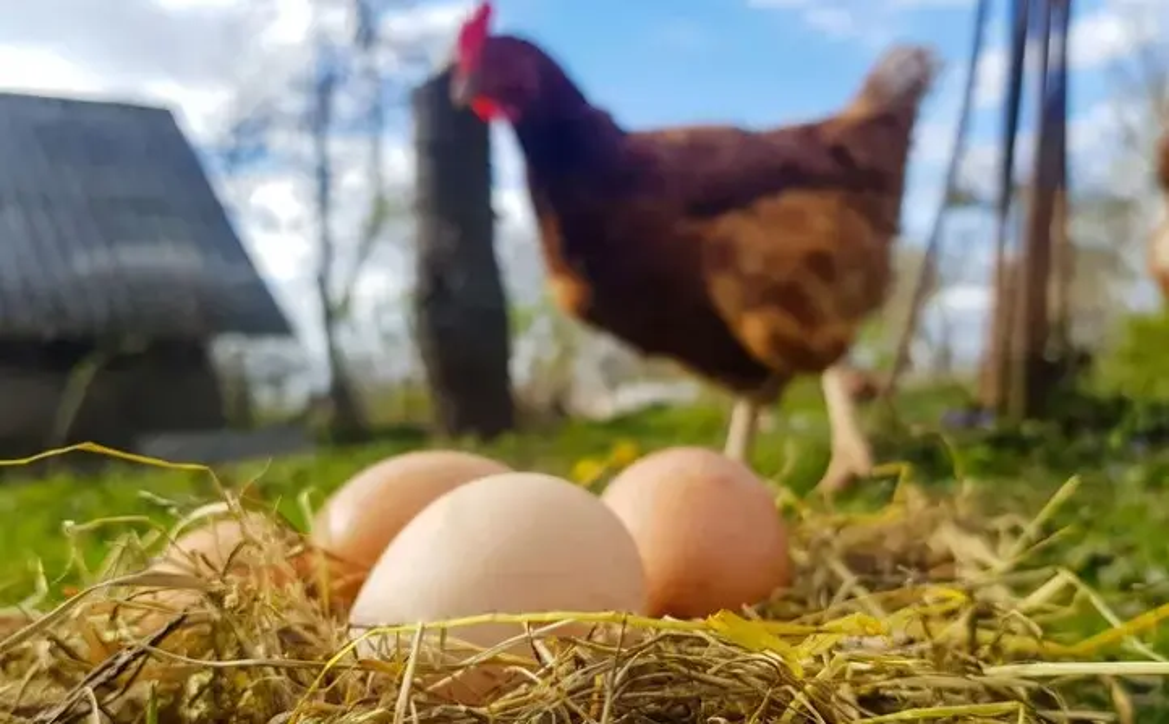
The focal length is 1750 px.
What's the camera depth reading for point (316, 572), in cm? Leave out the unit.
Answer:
37
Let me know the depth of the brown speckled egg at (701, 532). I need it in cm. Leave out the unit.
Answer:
38
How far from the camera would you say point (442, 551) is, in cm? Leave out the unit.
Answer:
34
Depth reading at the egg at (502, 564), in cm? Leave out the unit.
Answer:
34
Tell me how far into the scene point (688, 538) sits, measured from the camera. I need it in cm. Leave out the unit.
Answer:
38
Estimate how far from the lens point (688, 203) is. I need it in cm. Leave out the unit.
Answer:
56
